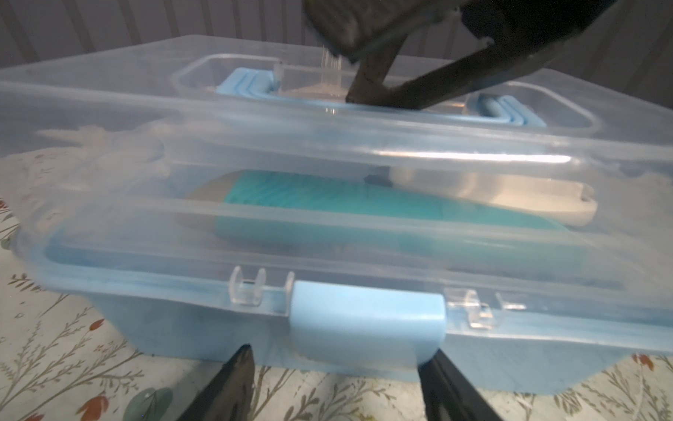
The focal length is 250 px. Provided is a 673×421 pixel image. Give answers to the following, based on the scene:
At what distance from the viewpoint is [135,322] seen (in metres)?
0.111

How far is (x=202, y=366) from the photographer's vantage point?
0.135 metres

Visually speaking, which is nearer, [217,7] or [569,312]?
[569,312]

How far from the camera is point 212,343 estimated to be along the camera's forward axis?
4.75 inches

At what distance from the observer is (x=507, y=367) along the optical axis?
0.377 feet

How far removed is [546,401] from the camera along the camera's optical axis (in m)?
0.135

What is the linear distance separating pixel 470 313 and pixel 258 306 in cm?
7.2

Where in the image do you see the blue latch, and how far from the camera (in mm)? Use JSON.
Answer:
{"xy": [365, 323], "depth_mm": 76}

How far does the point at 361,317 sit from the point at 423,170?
48 mm

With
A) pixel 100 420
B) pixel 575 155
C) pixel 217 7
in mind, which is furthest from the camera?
pixel 217 7

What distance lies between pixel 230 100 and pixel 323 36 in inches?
1.54

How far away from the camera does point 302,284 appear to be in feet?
0.263

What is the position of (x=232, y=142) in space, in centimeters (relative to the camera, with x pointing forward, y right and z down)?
(8.0, -3.3, -2.0)

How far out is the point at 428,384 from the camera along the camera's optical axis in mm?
85

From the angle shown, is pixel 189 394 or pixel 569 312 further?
pixel 189 394

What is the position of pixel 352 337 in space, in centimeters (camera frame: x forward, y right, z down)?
(7.8, 0.5, 3.7)

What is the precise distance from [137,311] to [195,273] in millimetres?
40

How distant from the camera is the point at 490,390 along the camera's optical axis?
0.136 meters
